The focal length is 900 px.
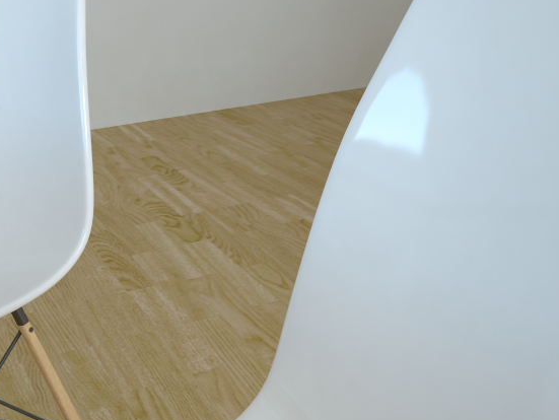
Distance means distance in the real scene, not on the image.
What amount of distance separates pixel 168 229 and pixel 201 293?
0.46 meters

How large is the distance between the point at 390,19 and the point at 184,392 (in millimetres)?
2927

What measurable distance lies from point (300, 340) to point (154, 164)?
2.57 meters

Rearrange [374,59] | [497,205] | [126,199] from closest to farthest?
[497,205], [126,199], [374,59]

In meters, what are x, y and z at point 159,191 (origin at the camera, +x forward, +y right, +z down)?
(2.99, -0.40, -0.06)

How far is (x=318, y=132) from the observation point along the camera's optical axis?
3.62 m

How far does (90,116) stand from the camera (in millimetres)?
3810

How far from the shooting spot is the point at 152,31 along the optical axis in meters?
3.82

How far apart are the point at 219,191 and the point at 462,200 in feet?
7.70

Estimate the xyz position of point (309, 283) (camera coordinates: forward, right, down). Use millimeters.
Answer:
(764, 25, 60)

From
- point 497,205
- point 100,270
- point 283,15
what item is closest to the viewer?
point 497,205

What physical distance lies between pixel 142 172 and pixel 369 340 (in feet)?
8.37

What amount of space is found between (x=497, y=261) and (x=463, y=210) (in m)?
0.05

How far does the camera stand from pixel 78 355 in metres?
1.96

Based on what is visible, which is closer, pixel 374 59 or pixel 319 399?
pixel 319 399

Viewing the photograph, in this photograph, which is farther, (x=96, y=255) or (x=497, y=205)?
(x=96, y=255)

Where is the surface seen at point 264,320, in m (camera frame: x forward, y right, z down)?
(2.09, -0.04, 0.25)

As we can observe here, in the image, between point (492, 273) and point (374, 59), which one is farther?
point (374, 59)

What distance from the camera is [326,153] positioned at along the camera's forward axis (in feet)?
10.9

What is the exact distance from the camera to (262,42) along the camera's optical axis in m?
4.07

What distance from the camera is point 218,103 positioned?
406 centimetres

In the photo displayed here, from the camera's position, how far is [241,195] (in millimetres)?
2917

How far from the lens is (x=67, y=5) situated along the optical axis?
1.19m
